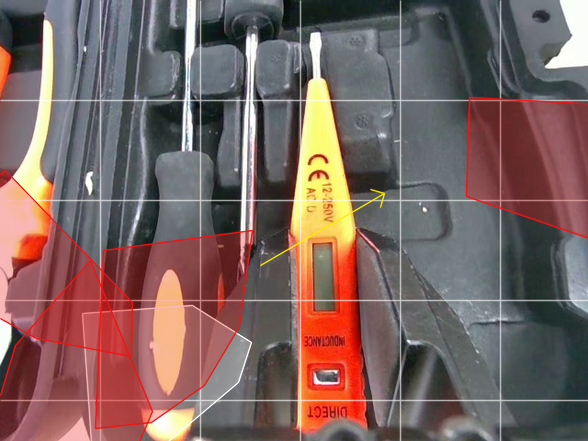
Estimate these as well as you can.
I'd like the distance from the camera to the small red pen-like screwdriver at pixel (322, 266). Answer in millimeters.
90 mm
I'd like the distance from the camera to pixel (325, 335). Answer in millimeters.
85 mm
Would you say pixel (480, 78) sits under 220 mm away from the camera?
yep
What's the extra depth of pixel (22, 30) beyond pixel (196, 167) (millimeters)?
32 mm
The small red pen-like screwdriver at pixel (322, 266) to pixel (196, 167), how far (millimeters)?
50 mm
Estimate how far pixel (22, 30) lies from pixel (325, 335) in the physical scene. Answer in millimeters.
164 mm
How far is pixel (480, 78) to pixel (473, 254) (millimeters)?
58 mm
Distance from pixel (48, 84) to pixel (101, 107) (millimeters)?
24 mm
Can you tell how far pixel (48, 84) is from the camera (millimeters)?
122 mm
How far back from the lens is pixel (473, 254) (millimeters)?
110 mm
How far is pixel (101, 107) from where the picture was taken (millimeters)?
116 mm
